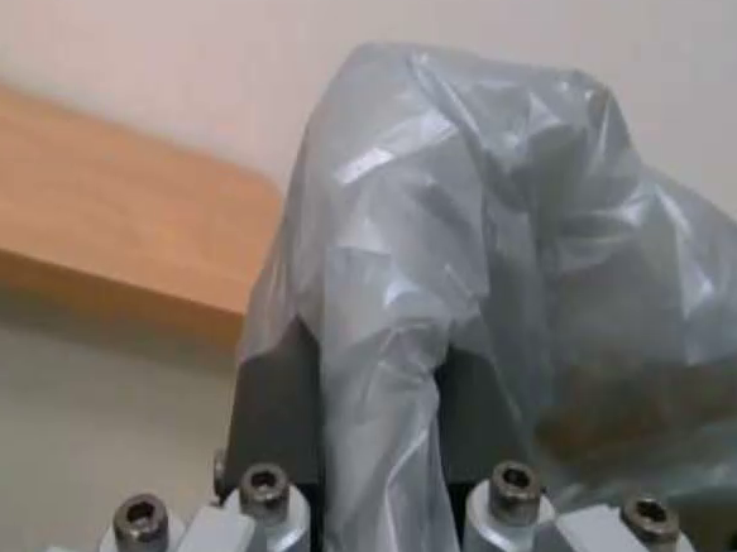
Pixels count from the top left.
* **sensor-to-point at (331, 235) distance:** 12.1 cm
* **viewer distance to the garbage bag seen at (499, 260):** 13.7 cm
* **closer: the point at (214, 317) or the point at (286, 483):** the point at (286, 483)
* **Distance (the garbage bag seen at (499, 260), the point at (214, 317)):** 15.2 cm
* **est. distance the point at (732, 15) to the point at (106, 334):** 79.6 cm
